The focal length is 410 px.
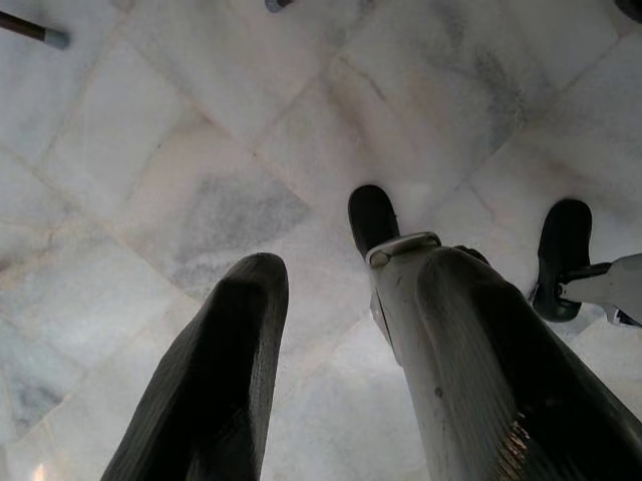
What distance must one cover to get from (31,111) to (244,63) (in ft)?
1.175

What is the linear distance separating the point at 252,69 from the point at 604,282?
0.568 meters

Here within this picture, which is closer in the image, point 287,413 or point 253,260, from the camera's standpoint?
point 253,260

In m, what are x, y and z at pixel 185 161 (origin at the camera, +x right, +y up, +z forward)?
(-0.223, 0.122, 0.662)

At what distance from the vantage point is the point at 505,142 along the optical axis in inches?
25.07

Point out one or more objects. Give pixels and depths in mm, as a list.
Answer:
- marble floor (182, 181): 667 mm

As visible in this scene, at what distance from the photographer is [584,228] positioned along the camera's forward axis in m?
0.624

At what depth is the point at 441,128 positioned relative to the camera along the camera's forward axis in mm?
638

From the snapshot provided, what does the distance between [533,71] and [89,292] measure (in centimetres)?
80.4

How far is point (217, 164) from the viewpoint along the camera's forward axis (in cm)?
66.0

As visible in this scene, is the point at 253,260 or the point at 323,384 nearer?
the point at 253,260

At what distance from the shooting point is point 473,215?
2.144 feet

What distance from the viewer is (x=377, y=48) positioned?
62.7 centimetres

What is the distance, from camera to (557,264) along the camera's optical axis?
61.6 cm

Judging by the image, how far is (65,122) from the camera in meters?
0.665

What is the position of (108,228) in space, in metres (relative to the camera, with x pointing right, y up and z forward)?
(-0.359, 0.014, 0.686)

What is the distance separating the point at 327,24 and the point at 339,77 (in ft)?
0.264

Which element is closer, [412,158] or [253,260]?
[253,260]
